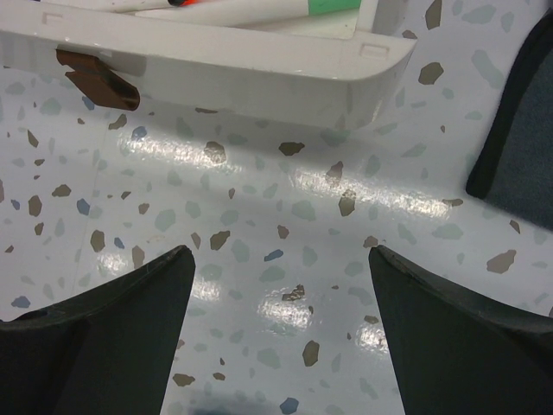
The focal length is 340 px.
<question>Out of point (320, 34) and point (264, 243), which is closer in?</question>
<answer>Point (320, 34).</answer>
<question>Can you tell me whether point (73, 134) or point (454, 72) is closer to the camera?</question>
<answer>Point (454, 72).</answer>
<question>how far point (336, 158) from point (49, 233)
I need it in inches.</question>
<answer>10.3 in.</answer>
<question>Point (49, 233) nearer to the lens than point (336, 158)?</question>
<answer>No.</answer>
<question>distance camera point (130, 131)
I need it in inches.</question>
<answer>11.4 in.</answer>
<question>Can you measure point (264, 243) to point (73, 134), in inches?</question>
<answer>7.8 in.</answer>
